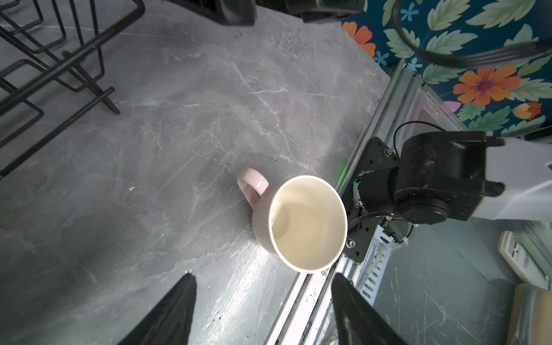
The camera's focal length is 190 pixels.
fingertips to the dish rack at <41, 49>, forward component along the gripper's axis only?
0.180m

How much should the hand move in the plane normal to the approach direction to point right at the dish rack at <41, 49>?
left: 0.243m, up: 0.107m

